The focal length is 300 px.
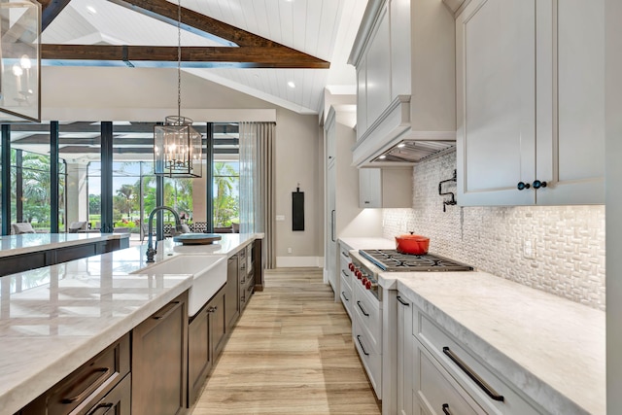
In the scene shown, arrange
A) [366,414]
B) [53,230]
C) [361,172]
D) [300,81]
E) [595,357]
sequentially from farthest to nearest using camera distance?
1. [53,230]
2. [300,81]
3. [361,172]
4. [366,414]
5. [595,357]

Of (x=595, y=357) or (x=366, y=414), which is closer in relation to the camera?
(x=595, y=357)

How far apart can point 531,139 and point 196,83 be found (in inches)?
275

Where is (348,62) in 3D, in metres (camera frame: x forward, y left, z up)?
(3.03, -0.38, 1.45)

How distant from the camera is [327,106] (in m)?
5.24

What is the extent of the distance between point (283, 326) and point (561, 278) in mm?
2639

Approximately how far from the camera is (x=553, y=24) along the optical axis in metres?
0.94

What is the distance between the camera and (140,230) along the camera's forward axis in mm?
6668

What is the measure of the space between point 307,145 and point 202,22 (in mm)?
3017

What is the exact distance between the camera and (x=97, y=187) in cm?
650

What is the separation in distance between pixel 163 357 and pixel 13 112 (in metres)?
1.65

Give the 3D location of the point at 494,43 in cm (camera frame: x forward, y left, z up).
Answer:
(125, -76, 68)

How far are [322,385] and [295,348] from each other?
602 millimetres

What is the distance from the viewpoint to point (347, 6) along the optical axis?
123 inches

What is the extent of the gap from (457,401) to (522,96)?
3.61 feet

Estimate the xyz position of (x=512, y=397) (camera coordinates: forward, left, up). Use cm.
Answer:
(78, -52, -49)

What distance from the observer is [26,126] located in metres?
6.44

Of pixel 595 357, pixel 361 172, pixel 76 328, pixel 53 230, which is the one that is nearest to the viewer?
pixel 595 357

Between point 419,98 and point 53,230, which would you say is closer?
point 419,98

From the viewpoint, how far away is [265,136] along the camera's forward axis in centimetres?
652

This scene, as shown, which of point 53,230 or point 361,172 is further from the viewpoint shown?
point 53,230

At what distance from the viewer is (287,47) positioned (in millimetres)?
4484

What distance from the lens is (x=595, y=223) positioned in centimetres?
108
